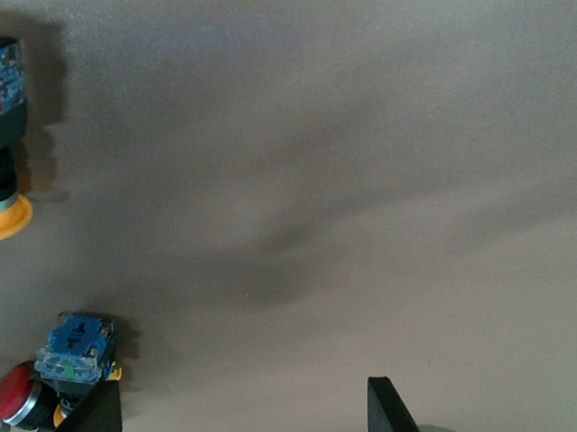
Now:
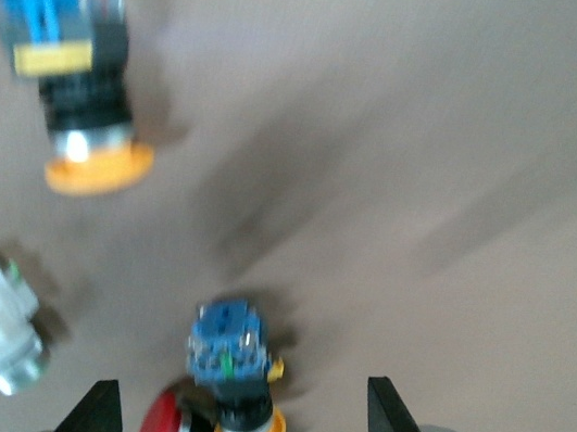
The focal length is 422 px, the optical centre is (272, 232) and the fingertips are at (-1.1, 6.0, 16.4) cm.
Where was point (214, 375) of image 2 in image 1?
[57, 375]
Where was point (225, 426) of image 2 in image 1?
[62, 408]
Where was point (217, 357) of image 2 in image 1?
[62, 365]
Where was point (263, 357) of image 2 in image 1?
[100, 372]
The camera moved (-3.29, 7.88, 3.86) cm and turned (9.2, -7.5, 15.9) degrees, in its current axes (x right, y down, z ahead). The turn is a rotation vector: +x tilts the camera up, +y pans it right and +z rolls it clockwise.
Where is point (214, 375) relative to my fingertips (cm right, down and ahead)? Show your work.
In image 1: (57, 375)
Lens distortion: small
Without the rotation = (57, 375) rotated by (-9.2, 7.5, -15.9) degrees = (165, 494)
Disparity in y = 494 - 375 = 119 px
Pixels from centre = 494 - 232 = 262 px
Depth = (focal length * move down - pixels from centre * move ahead) / disparity = (422 * 7.88 - 262 * 3.86) / 119 = (3325.36 - 1011.32) / 119 = 2314.04 / 119 = 19.4 cm
Right of the camera = (x - centre x) * depth / focal length = (214 - 272) * 19.4 / 422 = -2.7 cm
Down from the camera = (y - centre y) * depth / focal length = (375 - 232) * 19.4 / 422 = 6.6 cm
From the fingertips = (right, down, depth) - fingertips = (-2.7, 6.6, 19.4) - (-1.1, 6.0, 16.4) = (-1.6, 0.6, 3.0) cm
If I closed now, would that point be between the fingertips? no
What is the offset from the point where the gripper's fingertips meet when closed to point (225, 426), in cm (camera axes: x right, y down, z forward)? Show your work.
In image 1: (62, 408)
Lens distortion: small
Without the rotation = (62, 408) rotated by (-9.2, 7.5, -15.9) degrees = (177, 530)
Disparity in y = 530 - 426 = 104 px
Pixels from centre = 530 - 232 = 298 px
Depth = (focal length * move down - pixels from centre * move ahead) / disparity = (422 * 7.88 - 298 * 3.86) / 104 = (3325.36 - 1150.28) / 104 = 2175.08 / 104 = 20.9 cm
Right of the camera = (x - centre x) * depth / focal length = (225 - 272) * 20.9 / 422 = -2.3 cm
Down from the camera = (y - centre y) * depth / focal length = (426 - 232) * 20.9 / 422 = 9.6 cm
From the fingertips = (right, down, depth) - fingertips = (-2.3, 9.6, 20.9) - (-1.1, 6.0, 16.4) = (-1.2, 3.6, 4.5) cm
If I closed now, would that point be between the fingertips? no
